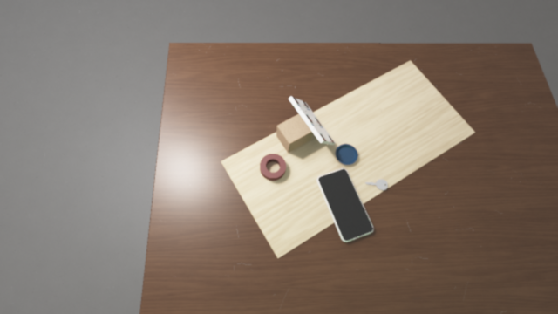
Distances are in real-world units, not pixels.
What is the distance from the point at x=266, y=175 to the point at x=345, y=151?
about 20.0 centimetres
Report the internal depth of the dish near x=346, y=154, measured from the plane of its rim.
about 0.6 centimetres
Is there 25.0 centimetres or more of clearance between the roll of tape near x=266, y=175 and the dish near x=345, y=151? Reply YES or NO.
NO
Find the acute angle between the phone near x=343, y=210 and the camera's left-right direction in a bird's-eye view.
about 70°
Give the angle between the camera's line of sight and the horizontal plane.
about 68°
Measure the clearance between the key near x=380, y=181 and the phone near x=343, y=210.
about 2.8 centimetres
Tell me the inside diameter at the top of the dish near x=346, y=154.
about 4.7 centimetres
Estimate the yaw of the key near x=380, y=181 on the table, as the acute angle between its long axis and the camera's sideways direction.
about 6°
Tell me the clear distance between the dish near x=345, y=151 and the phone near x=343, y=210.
about 0.9 centimetres
